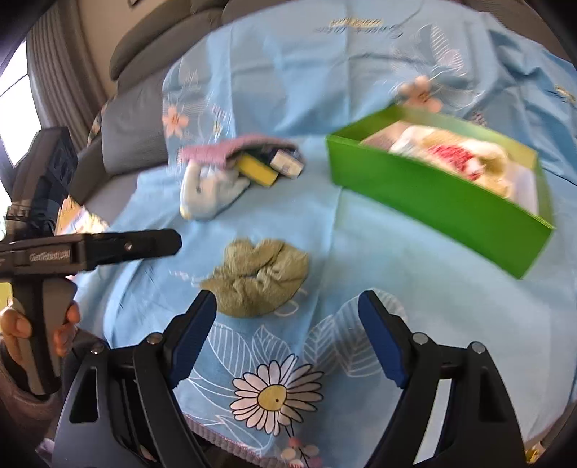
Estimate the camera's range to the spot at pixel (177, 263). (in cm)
25.6 cm

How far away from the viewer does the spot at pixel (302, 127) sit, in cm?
40.5 cm

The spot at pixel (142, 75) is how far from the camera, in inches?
22.0 in

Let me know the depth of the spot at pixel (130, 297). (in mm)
229 mm

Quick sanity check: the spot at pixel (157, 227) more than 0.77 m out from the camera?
No

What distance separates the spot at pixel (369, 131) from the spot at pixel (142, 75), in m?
0.900 m

